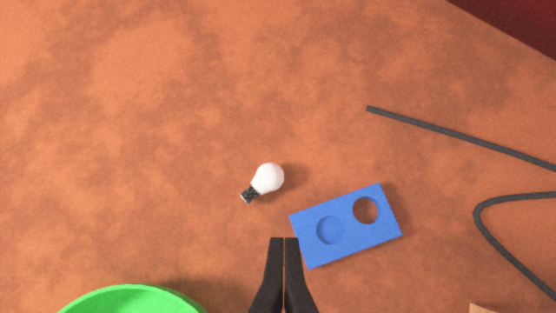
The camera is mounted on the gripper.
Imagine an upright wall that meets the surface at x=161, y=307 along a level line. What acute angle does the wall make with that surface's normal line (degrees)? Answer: 0
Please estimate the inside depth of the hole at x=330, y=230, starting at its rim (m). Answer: 0.003
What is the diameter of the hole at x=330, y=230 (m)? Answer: 0.020
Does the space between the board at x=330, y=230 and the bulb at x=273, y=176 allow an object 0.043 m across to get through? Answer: nope
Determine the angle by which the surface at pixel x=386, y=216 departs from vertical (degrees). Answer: 90
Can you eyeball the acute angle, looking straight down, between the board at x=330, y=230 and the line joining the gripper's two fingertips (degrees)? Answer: 20
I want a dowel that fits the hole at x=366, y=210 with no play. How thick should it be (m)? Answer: 0.020
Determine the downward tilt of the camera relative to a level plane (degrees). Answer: 75
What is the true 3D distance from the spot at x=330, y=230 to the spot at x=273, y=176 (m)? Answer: 0.057
